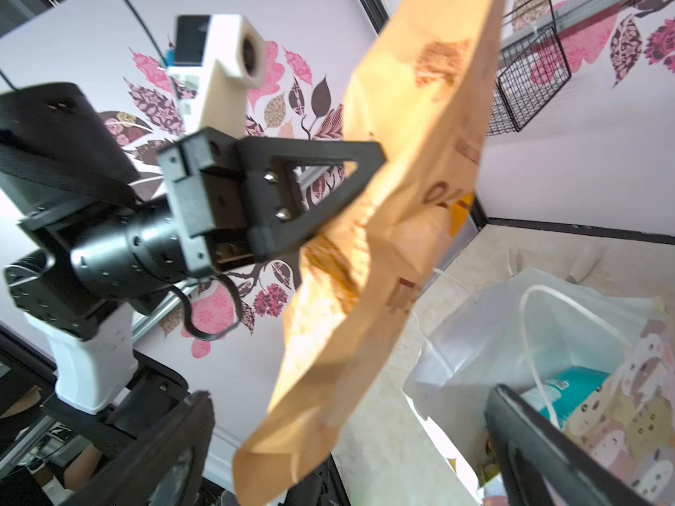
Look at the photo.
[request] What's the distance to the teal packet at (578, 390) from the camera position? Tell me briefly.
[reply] 0.322 metres.
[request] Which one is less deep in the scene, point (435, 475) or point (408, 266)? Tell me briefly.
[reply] Point (408, 266) sits closer.
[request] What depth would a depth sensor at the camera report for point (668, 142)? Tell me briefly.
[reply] Maybe 0.435 metres.
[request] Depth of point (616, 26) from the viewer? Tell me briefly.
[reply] Maybe 0.394 metres.
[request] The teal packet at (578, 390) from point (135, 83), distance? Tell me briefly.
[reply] Around 0.867 metres, point to point.
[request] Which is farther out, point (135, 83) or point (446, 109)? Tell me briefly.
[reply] Looks like point (135, 83).
